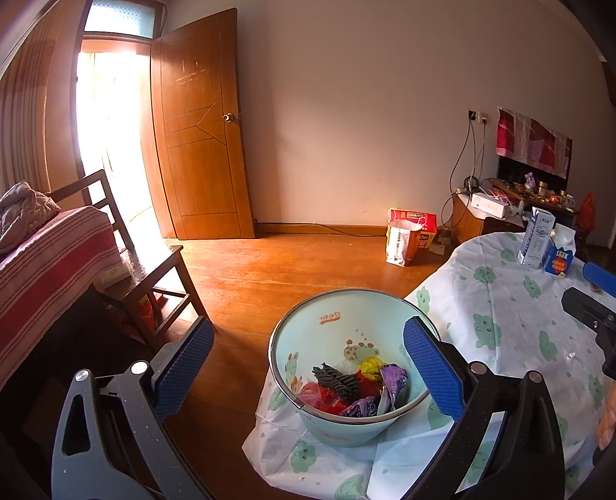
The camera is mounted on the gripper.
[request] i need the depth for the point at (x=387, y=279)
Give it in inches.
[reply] about 53.8 in
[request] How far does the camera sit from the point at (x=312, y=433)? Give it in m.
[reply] about 0.341 m
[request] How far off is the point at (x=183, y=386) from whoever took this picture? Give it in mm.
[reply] about 73 mm
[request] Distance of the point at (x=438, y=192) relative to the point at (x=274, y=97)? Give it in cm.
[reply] about 140.9 cm
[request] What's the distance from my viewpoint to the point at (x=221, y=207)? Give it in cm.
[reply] about 178.1 cm
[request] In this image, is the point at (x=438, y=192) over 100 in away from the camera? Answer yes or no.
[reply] no
